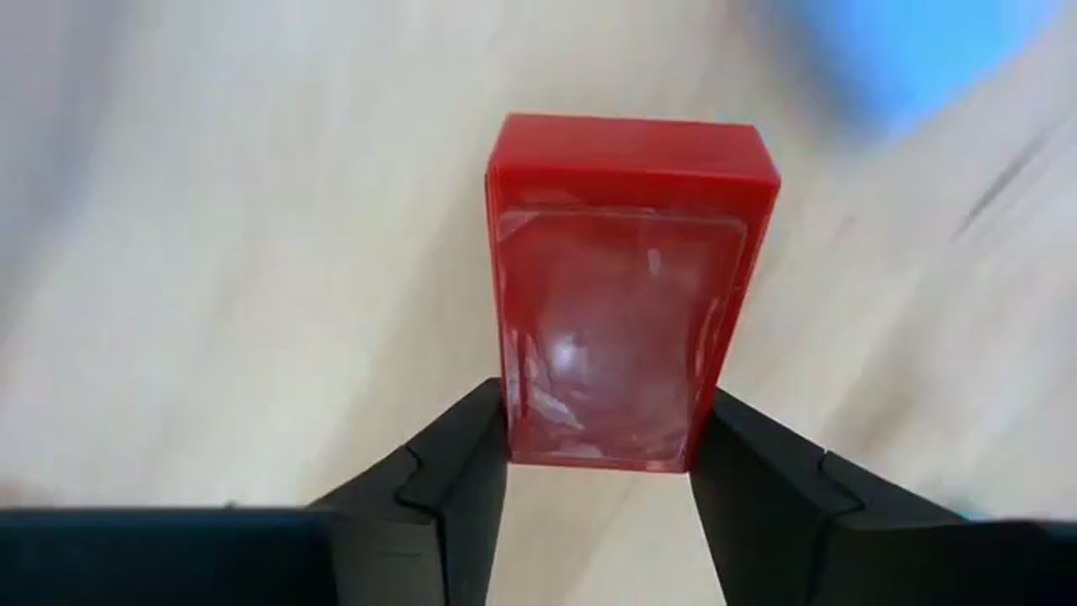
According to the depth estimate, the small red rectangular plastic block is 0.066 m from the camera.
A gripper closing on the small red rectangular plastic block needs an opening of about 0.034 m.
